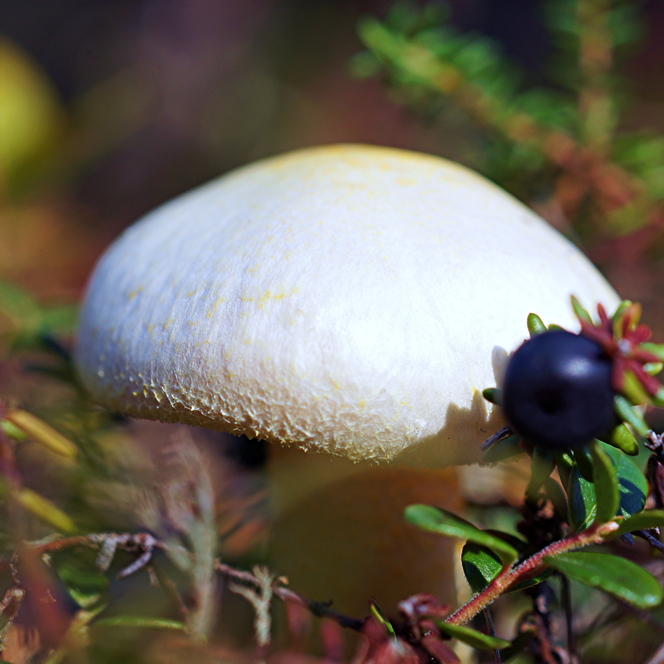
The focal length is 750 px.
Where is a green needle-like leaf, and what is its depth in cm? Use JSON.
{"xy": [610, 576], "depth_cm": 4.8}
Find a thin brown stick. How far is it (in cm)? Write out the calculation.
Position in the image: (528, 570)
Endpoints: (446, 620), (612, 521)
Apparent size = √((612 − 446)² + (620 − 521)²) = 193 px
True size ≈ 1.3 cm
Distance = focal length × true size ÷ apparent size = 750 × 1.3 ÷ 193 = 5.1 cm
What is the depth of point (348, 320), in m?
0.06
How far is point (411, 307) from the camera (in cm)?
6.0
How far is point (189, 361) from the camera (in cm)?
5.9
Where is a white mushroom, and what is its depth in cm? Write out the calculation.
Position in the image: (331, 306)
Endpoints: (83, 325), (606, 283)
Apparent size = √((606 − 83)² + (325 − 283)²) = 525 px
True size ≈ 4.3 cm
Distance = focal length × true size ÷ apparent size = 750 × 4.3 ÷ 525 = 6.1 cm
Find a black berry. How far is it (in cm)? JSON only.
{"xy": [559, 391], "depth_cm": 4.9}
